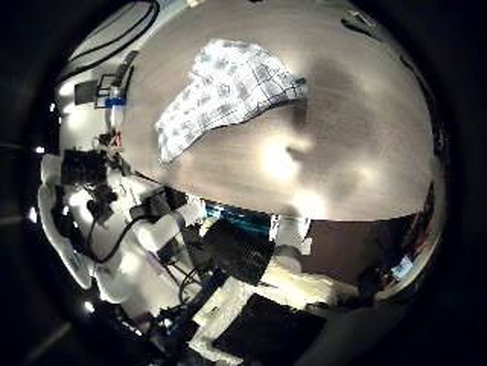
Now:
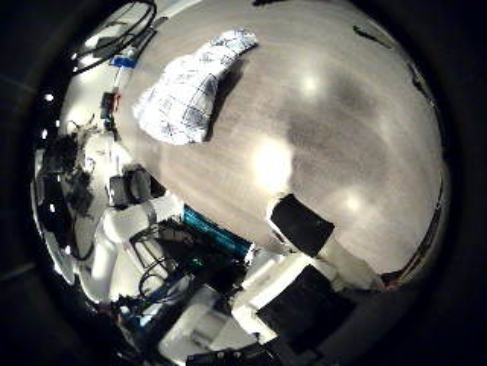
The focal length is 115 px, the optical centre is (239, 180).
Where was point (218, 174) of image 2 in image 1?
[228, 165]
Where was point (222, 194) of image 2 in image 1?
[235, 179]
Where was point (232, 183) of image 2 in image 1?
[240, 168]
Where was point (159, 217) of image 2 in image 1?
[187, 222]
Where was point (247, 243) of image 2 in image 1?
[267, 222]
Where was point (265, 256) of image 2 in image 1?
[285, 227]
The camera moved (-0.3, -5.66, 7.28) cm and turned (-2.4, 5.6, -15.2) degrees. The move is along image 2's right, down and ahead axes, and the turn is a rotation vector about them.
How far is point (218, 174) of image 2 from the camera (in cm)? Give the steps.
Match in image 1: (228, 165)
Lens distortion: small
With the camera's turn undone = (228, 165) rotated by (2.4, -5.6, 15.2) degrees = (222, 156)
Parallax in y = 156 - 174 = -18 px
Pixels from centre = 156 - 180 = -24 px
Depth = (focal length * move down - pixels from centre * move ahead) / parallax = (115 * (-5.66) - (-24) * 7.28) / (-18) = (-650.9 - (-174.72)) / (-18) = -476.18 / (-18) = 26.5 cm
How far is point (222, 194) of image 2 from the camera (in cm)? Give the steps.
Match in image 1: (235, 179)
Lens distortion: small
With the camera's turn undone = (235, 179) rotated by (2.4, -5.6, 15.2) degrees = (225, 172)
Parallax in y = 172 - 194 = -22 px
Pixels from centre = 172 - 180 = -8 px
Depth = (focal length * move down - pixels from centre * move ahead) / parallax = (115 * (-5.66) - (-8) * 7.28) / (-22) = (-650.9 - (-58.24)) / (-22) = -592.66 / (-22) = 26.9 cm
